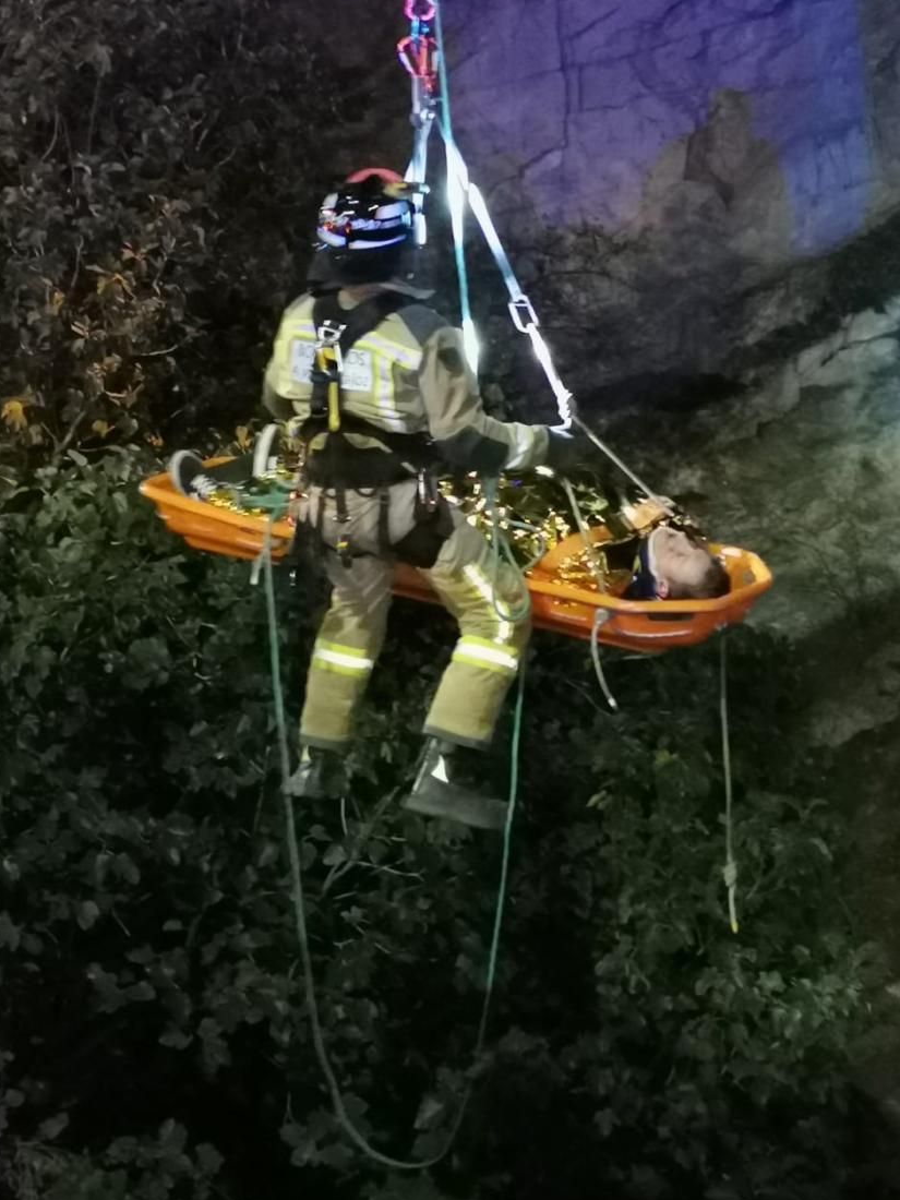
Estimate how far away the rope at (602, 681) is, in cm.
404.3
